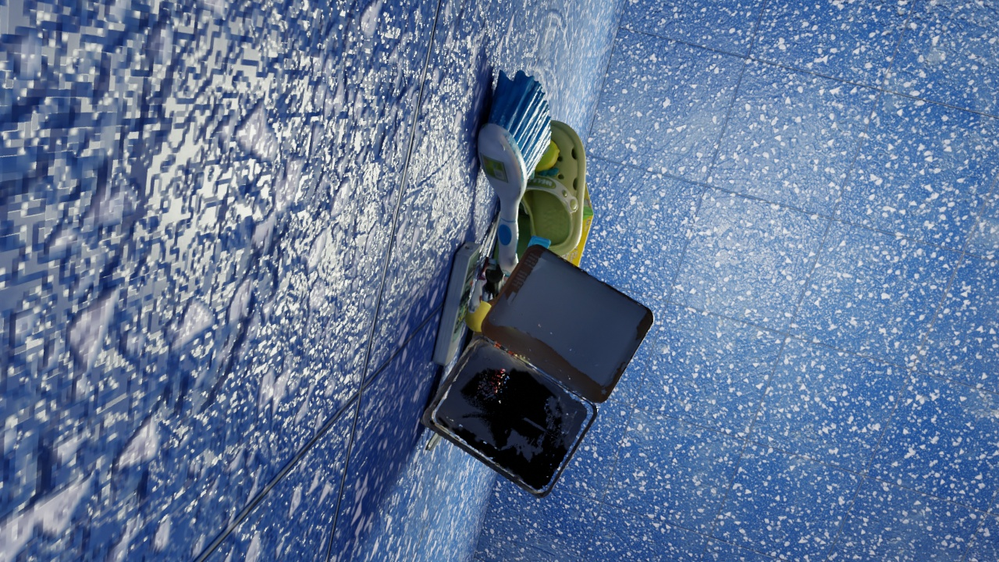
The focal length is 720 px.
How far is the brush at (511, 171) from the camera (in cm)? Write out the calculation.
Edges: (545, 93), (499, 266)
Real size across the line of sight: about 20.0 cm
Size in pixels = sqrt((545 - 499)^2 + (266 - 93)^2) = 179 px
Distance = focal length * real size / size in pixels = 720 * 20.0 / 179 = 80.4 cm
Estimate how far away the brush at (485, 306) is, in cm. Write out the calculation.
Edges: (541, 237), (469, 328)
Real size across the line of sight: about 16.3 cm
Size in pixels = sqrt((541 - 469)^2 + (328 - 237)^2) = 116 px
Distance = focal length * real size / size in pixels = 720 * 16.3 / 116 = 101.2 cm
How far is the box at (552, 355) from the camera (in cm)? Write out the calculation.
Edges: (599, 280), (485, 464)
Real size across the line of sight: about 26.2 cm
Size in pixels = sqrt((599 - 485)^2 + (464 - 280)^2) = 216 px
Distance = focal length * real size / size in pixels = 720 * 26.2 / 216 = 87.3 cm
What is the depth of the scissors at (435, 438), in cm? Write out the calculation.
Edges: (484, 302), (424, 450)
Real size across the line of sight: about 21.3 cm
Size in pixels = sqrt((484 - 424)^2 + (450 - 302)^2) = 160 px
Distance = focal length * real size / size in pixels = 720 * 21.3 / 160 = 95.8 cm
